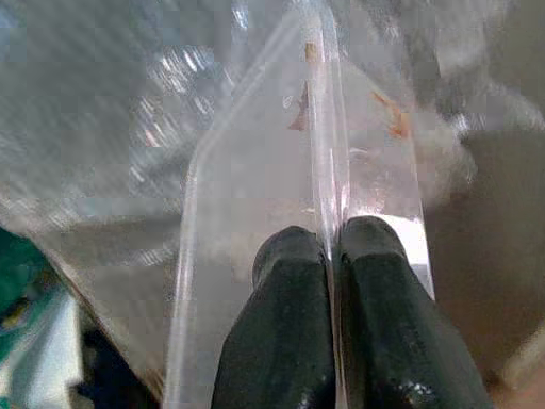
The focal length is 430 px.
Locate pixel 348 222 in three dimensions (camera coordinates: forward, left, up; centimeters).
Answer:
(9.8, -1.7, -0.4)

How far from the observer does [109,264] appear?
0.299 meters

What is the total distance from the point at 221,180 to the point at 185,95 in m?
0.081

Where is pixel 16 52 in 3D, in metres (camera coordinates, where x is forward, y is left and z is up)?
(0.226, 0.129, 0.077)

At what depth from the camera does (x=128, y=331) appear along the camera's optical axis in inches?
13.36

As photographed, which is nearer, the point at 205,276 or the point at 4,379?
the point at 205,276

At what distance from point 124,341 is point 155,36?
231mm

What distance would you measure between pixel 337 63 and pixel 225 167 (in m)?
0.095

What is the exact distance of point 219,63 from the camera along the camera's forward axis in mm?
254

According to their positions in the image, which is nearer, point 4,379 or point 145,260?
point 145,260

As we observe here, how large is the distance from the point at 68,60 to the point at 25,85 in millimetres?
26

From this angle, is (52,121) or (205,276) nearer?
(205,276)

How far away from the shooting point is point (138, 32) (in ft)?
0.778

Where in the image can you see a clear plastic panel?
(245, 194)

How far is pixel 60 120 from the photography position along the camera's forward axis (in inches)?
9.66

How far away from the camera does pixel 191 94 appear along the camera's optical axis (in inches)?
10.16

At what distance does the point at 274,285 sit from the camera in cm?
6.9

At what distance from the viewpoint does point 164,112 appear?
25.9 centimetres
